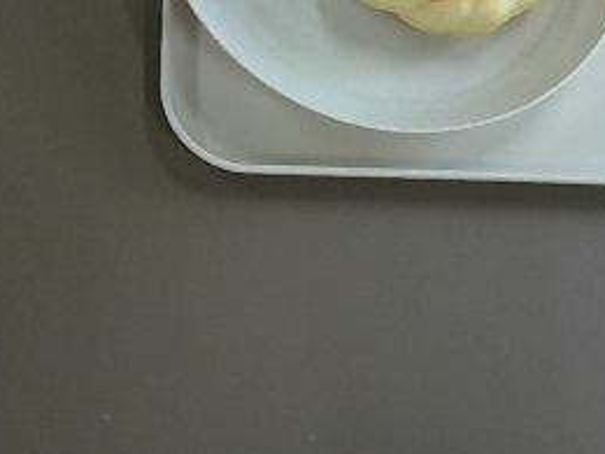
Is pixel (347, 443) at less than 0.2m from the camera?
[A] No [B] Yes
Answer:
A
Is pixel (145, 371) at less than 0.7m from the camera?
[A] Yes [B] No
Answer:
A
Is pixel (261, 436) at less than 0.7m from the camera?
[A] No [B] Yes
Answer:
B
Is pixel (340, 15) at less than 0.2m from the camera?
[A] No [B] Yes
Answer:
A
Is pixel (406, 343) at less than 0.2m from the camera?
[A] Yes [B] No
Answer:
B
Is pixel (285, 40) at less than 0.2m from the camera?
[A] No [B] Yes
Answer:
A
